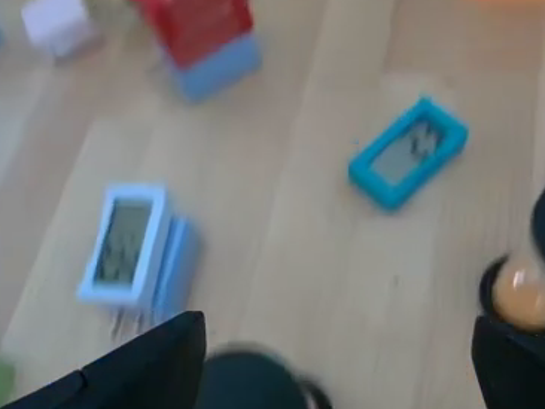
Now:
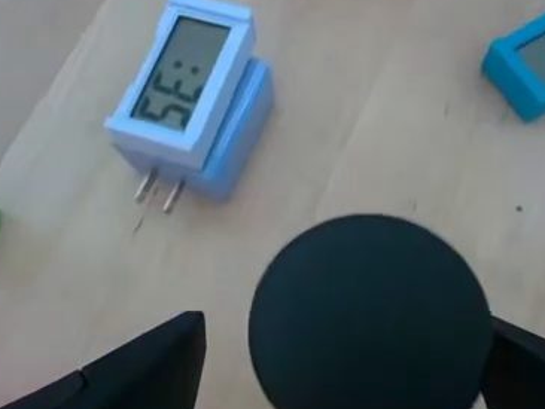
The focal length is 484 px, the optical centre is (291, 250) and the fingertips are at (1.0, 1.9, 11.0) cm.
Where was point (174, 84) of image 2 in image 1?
[120, 251]
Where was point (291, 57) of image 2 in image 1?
[207, 200]
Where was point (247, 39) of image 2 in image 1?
[166, 207]
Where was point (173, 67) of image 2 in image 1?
[117, 240]
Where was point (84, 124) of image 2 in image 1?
[64, 286]
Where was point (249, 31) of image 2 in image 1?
[166, 202]
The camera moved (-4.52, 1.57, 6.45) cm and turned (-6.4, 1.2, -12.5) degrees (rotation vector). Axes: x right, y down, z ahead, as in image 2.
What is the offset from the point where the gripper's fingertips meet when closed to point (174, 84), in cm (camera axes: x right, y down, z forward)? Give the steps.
Same point in image 1: (120, 251)
Lens distortion: small
Corrected for the turn = (120, 251) rotated by (6.4, -1.2, 12.5) degrees = (117, 158)
Parallax in y = 158 - 84 = 74 px
Pixels from centre = 158 - 250 = -92 px
Depth = (focal length × move down - pixels from centre × move ahead) / parallax = (484 × 1.57 - (-92) × 6.45) / 74 = (759.88 - (-593.4)) / 74 = 1353.28 / 74 = 18.3 cm
Right of the camera = (x - centre x) × depth / focal length = (174 - 291) × 18.3 / 484 = -4.4 cm
Down from the camera = (y - centre y) × depth / focal length = (84 - 250) × 18.3 / 484 = -6.3 cm
From the fingertips = (right, down, depth) - fingertips = (-4.4, -6.3, 18.3) - (1.0, 1.9, 11.0) = (-5.4, -8.2, 7.3) cm
Would closing now pinch that exact spot? no
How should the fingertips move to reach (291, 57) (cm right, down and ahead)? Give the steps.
Same point in image 1: (207, 200)
Lens distortion: small
Corrected for the turn = (207, 200) rotated by (6.4, -1.2, 12.5) degrees = (214, 126)
Parallax in x = 214 - 291 = -77 px
Pixels from centre = 214 - 291 = -77 px
Depth = (focal length × move right - pixels from centre × move ahead) / parallax = (484 × (-4.52) - (-77) × 6.45) / (-77) = (-2187.68 - (-496.65)) / (-77) = -1691.03 / (-77) = 22.0 cm
Right of the camera = (x - centre x) × depth / focal length = (291 - 291) × 22.0 / 484 = 0.0 cm
Down from the camera = (y - centre y) × depth / focal length = (57 - 250) × 22.0 / 484 = -8.8 cm
From the fingertips = (right, down, depth) - fingertips = (0.0, -8.8, 22.0) - (1.0, 1.9, 11.0) = (-1.0, -10.7, 11.0) cm
Would closing now pinch that exact spot? no
